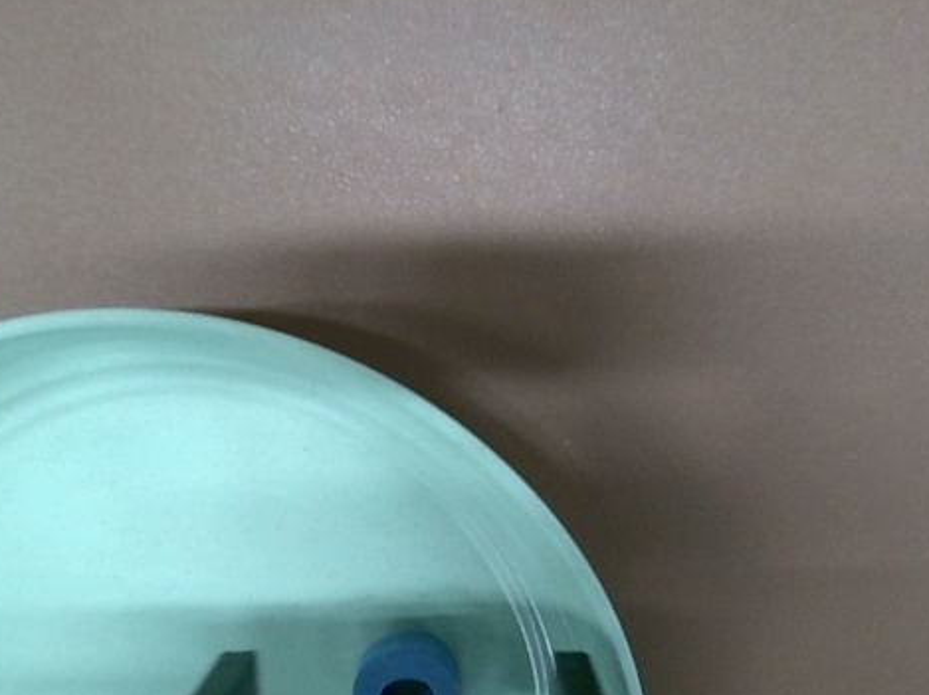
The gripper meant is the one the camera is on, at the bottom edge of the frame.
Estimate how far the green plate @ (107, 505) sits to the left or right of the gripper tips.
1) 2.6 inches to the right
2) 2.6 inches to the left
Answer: 2)
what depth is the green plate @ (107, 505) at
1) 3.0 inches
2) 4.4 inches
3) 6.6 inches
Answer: 3)
